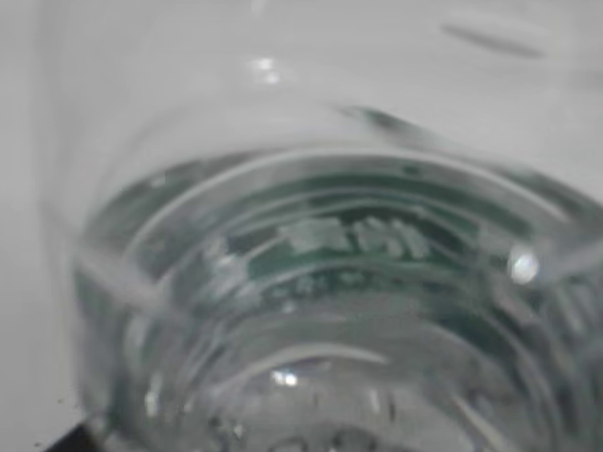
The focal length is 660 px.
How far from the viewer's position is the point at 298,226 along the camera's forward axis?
9.24 inches

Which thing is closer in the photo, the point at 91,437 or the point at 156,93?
the point at 91,437

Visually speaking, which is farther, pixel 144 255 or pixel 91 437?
pixel 144 255

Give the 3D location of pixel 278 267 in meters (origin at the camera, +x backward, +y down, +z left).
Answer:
(-0.214, 0.013, 0.007)

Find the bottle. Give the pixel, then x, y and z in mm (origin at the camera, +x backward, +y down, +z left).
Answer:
(379,333), at (-192, 31, -23)

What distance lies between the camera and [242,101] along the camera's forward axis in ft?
1.05

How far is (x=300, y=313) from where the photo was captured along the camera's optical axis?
196mm

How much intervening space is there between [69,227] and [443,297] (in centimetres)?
12.5

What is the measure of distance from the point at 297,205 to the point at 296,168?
29 millimetres

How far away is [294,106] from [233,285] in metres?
0.14

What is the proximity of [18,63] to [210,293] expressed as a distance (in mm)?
196

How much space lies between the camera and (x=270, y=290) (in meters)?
0.20

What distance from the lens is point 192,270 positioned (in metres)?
0.21

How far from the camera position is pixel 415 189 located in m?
0.26

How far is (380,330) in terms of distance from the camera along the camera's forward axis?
0.631 ft

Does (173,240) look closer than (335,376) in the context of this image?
No

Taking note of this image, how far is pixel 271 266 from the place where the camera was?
8.44 inches

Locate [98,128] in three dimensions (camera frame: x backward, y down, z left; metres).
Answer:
(-0.284, -0.042, 0.086)
